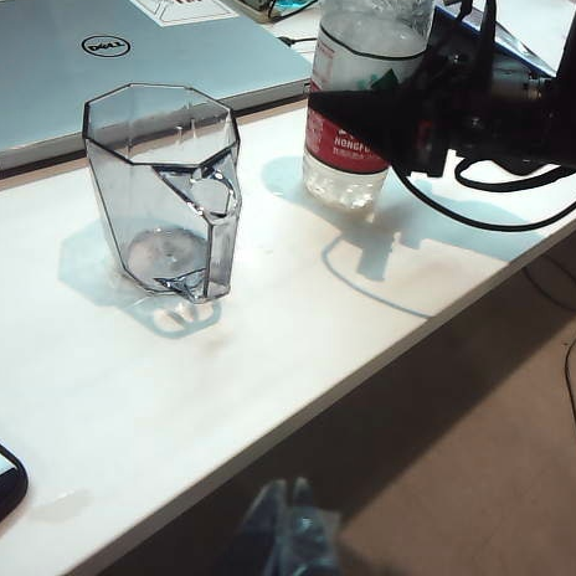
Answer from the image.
### vertical distance from gripper axis to the bottle near column 375, row 24 (tool frame)?
4.9cm up.

### Distance of the bottle near column 375, row 24 from the lens?
33.5cm.

